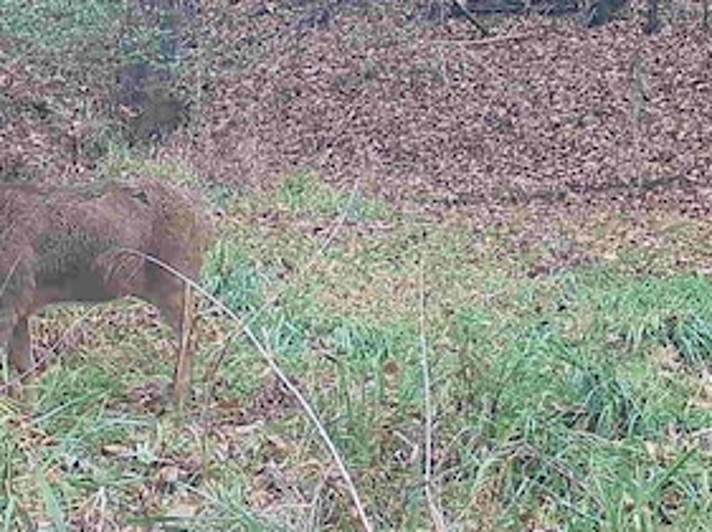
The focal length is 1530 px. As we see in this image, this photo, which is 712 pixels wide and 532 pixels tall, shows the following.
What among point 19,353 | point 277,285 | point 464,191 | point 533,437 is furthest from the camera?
point 464,191

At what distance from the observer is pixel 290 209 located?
12902 millimetres

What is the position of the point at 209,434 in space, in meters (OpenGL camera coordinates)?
(-0.51, -0.58, -5.39)

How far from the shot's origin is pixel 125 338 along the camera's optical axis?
7.40 metres

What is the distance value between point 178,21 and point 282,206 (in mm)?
5777

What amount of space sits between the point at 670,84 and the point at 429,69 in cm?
299

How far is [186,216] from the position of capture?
705 centimetres

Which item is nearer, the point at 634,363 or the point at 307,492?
the point at 307,492

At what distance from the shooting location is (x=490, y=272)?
408 inches

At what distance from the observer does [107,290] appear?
679 cm

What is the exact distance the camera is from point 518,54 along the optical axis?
1918cm

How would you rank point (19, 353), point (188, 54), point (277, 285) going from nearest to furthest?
1. point (19, 353)
2. point (277, 285)
3. point (188, 54)

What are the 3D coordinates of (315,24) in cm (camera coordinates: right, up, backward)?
(-55, 327, -2053)

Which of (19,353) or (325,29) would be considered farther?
(325,29)

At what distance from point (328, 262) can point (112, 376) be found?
336 centimetres

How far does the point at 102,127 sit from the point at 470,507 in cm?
1088

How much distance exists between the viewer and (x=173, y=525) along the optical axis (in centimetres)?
427

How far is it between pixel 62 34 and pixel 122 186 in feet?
29.8

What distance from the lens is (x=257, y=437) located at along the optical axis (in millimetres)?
5366

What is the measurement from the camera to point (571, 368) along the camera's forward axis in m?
6.40

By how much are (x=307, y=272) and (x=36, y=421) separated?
363cm

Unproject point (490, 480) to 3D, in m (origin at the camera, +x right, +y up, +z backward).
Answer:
(0.43, -0.68, -4.91)

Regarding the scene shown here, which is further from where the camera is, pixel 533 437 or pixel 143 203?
pixel 143 203
